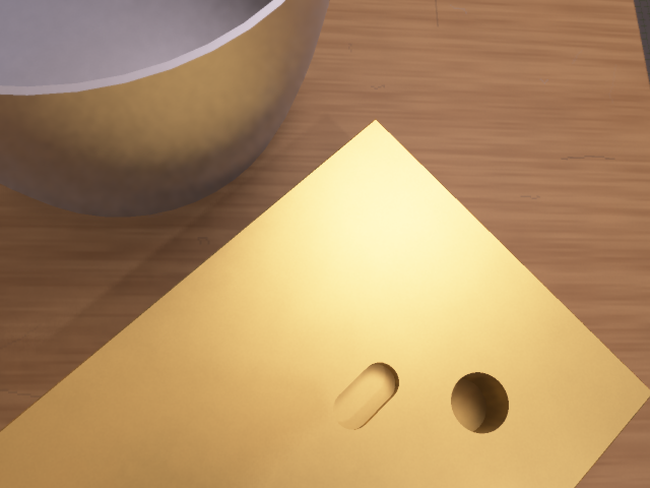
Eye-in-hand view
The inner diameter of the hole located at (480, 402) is 19 mm.
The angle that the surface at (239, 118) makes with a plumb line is 3°.
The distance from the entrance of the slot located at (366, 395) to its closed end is 6 mm.
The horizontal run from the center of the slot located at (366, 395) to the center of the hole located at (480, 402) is 37 mm.
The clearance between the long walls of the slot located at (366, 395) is 12 mm.
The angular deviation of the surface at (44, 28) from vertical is 90°.
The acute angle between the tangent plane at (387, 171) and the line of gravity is 90°.
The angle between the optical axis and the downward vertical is 18°.
